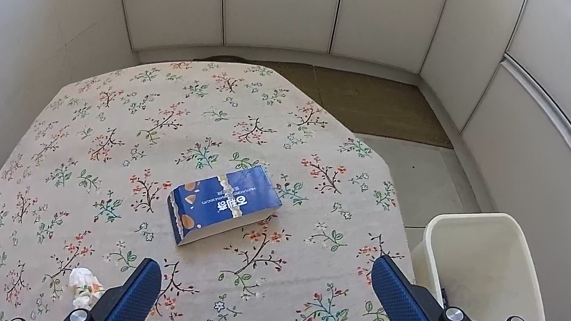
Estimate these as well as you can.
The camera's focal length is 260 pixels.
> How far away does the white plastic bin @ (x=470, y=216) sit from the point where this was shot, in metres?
0.264 meters.
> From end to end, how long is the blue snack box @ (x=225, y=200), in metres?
0.106 meters.
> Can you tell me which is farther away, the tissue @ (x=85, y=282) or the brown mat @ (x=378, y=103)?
The brown mat.
